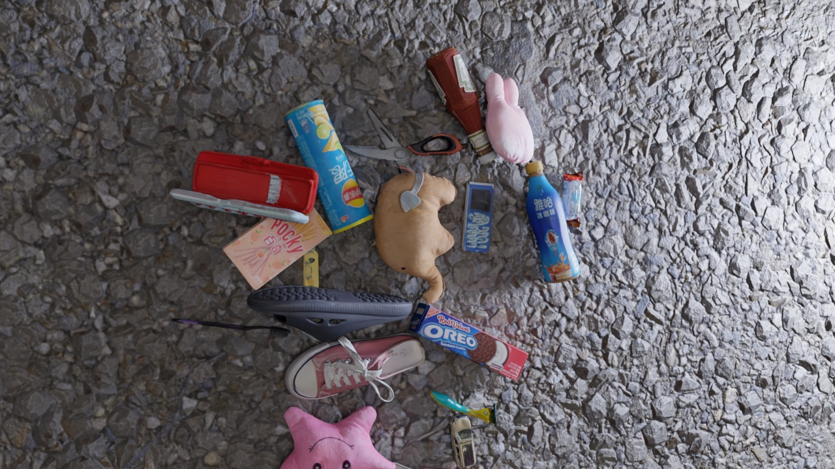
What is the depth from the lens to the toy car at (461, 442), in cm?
106.1
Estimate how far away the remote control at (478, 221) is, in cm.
106.4
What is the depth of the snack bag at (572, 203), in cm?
110.3
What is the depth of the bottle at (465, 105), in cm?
103.9
